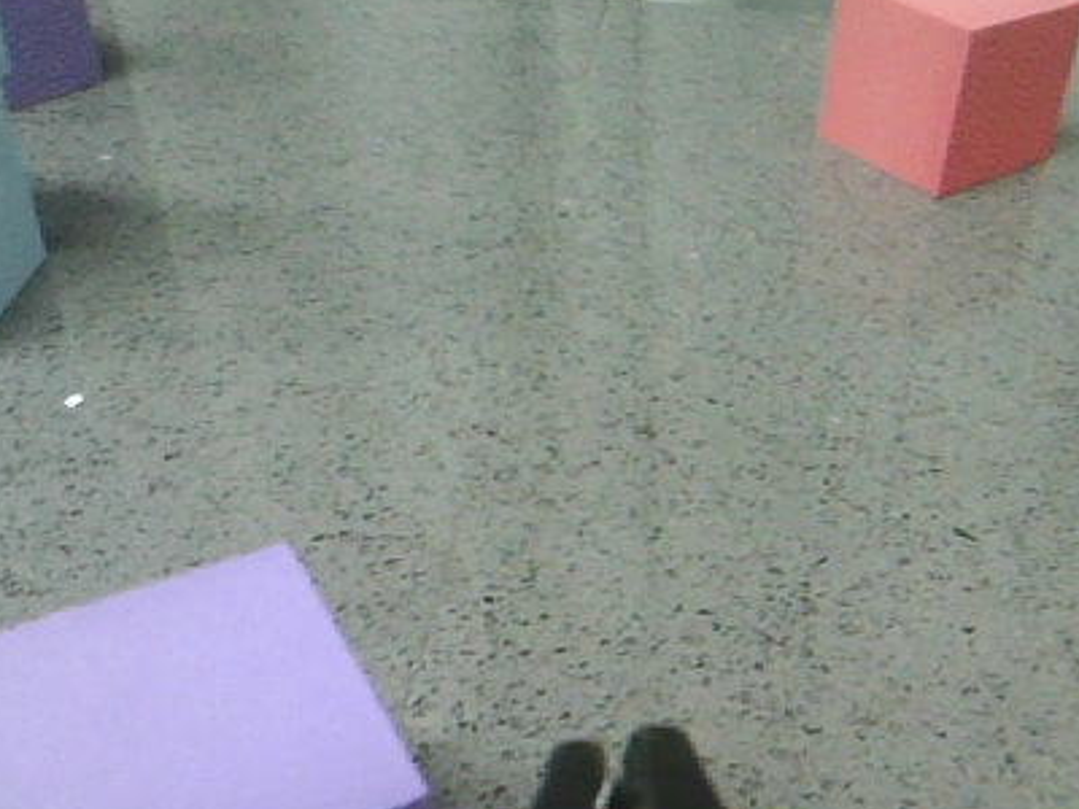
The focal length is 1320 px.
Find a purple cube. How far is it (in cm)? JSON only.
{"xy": [173, 794], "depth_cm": 18.2}
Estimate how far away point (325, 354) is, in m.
0.373
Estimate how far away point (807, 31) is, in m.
0.584
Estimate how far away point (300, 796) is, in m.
0.183
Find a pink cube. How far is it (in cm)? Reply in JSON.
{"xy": [953, 47], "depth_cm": 43.7}
